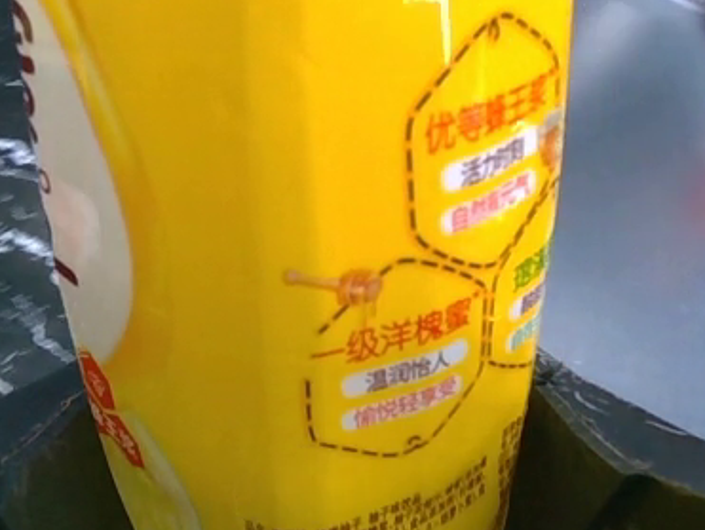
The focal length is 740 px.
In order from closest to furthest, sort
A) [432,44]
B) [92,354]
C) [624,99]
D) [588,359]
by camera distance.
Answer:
[432,44] < [92,354] < [588,359] < [624,99]

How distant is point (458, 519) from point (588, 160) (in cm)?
53.8

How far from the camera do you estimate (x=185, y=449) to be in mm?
80

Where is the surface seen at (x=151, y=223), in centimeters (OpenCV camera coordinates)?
(-1.8, -0.4, 6.7)

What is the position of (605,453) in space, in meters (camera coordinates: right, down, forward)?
(0.028, 0.021, 0.085)

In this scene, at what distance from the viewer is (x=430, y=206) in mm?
67

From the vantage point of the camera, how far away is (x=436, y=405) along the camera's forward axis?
0.259 ft

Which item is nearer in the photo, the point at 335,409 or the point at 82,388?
the point at 335,409

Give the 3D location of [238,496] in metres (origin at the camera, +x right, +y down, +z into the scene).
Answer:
(-0.012, 0.025, 0.081)

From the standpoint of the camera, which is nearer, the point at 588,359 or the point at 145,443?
the point at 145,443

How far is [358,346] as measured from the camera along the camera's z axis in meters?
0.071

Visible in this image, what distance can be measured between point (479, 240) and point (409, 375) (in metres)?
0.015

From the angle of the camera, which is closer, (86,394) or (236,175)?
(236,175)

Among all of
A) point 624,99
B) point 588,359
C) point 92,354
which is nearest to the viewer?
point 92,354

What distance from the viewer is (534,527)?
103 millimetres

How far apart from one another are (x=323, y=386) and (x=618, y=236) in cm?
53.8

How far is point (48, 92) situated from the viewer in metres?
0.067

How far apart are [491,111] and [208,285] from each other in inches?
1.19

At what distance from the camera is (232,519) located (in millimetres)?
83

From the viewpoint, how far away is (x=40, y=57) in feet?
0.214

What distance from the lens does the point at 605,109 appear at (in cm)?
62.5

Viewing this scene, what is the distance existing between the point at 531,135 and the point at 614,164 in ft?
1.867
